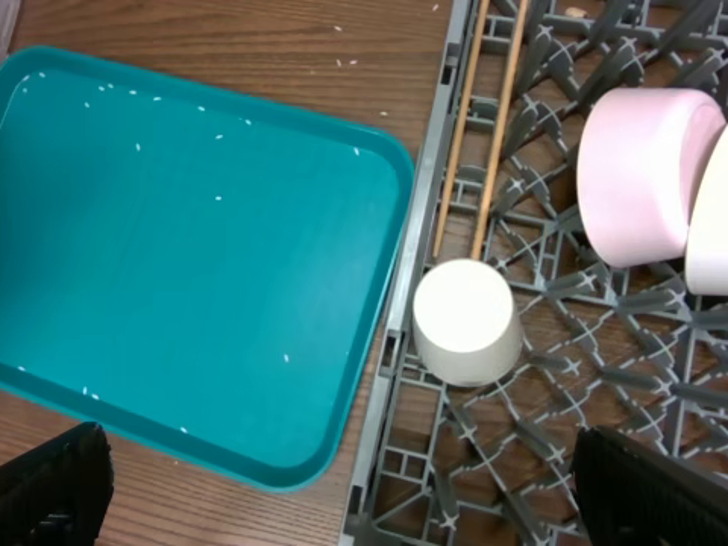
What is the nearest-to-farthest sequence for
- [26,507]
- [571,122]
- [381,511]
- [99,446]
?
[26,507]
[99,446]
[381,511]
[571,122]

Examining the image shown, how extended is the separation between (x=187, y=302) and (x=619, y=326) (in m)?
0.348

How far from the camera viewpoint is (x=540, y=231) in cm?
39.6

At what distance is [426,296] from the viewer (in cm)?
29.5

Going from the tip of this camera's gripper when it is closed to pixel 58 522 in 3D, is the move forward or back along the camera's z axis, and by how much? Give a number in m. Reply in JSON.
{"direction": "back", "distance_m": 0.017}

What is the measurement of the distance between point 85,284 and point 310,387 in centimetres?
22.0

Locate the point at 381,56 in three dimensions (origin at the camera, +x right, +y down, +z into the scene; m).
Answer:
(0.015, -0.190, 0.432)

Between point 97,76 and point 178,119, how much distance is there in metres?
0.093

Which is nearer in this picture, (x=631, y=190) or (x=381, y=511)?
(x=631, y=190)

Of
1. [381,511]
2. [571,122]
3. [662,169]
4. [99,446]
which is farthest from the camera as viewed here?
[571,122]

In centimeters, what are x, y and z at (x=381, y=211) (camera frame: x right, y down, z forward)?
(1.4, -5.1, 41.2)

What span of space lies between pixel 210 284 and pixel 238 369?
0.076 m

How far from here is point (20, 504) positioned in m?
0.067

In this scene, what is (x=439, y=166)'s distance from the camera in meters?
0.326

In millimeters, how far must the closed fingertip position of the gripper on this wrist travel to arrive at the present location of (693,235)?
279

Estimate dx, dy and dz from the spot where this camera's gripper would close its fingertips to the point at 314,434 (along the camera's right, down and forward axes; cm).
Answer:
(-3.6, 9.6, 30.0)

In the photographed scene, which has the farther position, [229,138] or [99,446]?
[229,138]

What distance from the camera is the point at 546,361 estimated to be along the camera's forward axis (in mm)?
349

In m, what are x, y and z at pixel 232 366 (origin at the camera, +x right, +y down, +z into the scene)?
(-0.110, 0.078, 0.406)

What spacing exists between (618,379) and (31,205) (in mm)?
517

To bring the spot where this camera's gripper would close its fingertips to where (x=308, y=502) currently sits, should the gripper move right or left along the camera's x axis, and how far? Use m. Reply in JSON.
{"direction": "left", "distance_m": 0.040}

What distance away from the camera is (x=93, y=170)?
0.435 m

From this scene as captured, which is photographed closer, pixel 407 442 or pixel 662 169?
pixel 662 169

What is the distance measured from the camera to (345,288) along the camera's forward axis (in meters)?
0.406

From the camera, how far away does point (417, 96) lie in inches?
16.73

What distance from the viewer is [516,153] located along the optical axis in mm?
412

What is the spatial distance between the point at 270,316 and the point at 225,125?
175mm
